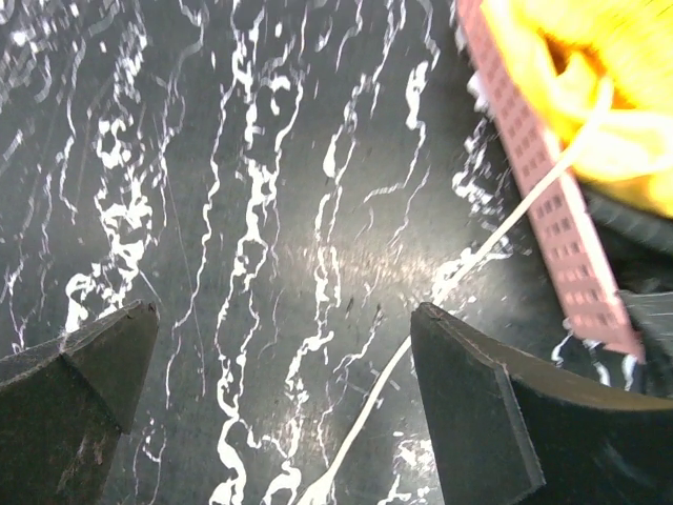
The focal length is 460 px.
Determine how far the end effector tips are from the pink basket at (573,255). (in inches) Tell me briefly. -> The pink basket at (573,255) lies roughly 8.4 inches from the fingertips.
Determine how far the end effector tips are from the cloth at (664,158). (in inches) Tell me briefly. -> The cloth at (664,158) lies roughly 8.1 inches from the fingertips.
